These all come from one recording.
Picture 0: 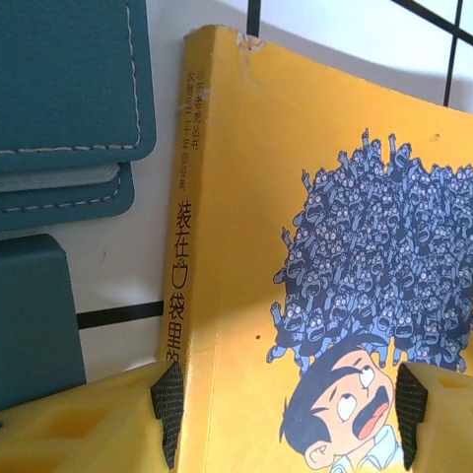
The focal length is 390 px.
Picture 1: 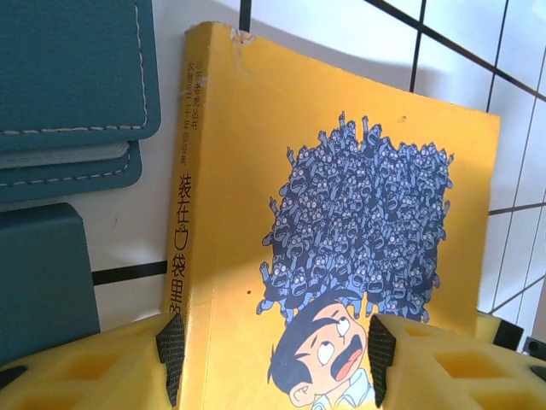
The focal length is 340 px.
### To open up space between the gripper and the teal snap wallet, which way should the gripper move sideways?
Right.

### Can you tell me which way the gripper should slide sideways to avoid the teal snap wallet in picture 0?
Right.

